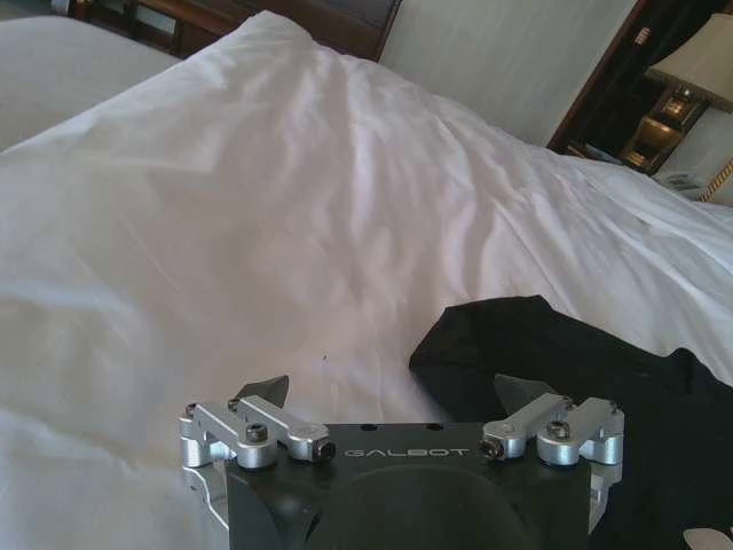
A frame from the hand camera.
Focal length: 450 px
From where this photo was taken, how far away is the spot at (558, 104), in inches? Roughly 134.8 in.
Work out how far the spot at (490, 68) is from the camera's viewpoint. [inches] I'd say 128.3 in.
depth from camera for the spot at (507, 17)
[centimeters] It's about 308.4 cm away.
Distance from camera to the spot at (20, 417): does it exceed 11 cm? yes
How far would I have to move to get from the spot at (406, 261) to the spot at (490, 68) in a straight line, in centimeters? My estimate is 333.9 cm.
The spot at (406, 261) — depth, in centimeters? Somewhere near 41.3 cm.
